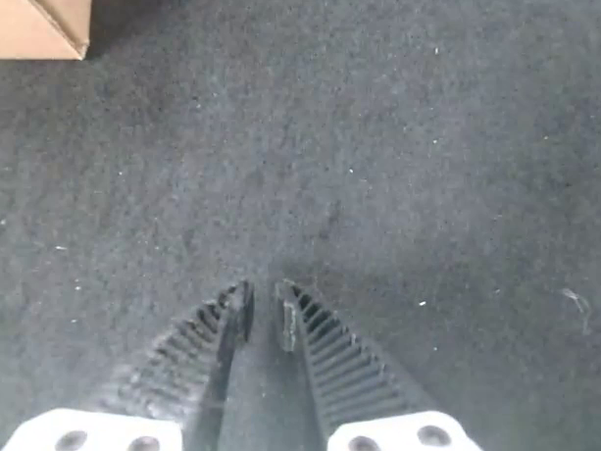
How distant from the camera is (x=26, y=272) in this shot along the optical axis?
0.452ft

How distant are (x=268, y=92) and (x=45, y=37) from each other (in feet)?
0.245

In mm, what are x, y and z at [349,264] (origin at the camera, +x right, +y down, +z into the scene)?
(16, 12, 142)

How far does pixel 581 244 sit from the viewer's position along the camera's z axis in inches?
5.69

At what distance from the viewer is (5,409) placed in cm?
13.1

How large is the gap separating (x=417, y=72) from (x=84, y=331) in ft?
0.447

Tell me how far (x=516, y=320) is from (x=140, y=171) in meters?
0.128

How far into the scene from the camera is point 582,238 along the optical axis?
0.145 metres

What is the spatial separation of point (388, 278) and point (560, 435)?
6.8 cm

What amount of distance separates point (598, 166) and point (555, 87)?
3.0cm

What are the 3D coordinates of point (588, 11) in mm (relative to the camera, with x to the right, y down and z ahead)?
(105, -78, 163)

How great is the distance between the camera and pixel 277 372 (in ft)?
0.445

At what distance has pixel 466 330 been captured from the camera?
5.49 inches

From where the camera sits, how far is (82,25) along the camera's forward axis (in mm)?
148

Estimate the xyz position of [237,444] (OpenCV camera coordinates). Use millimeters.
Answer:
(-18, 64, 132)

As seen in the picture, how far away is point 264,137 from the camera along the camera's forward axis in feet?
0.486

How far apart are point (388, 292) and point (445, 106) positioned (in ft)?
0.215

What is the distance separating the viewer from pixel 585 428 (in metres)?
0.135
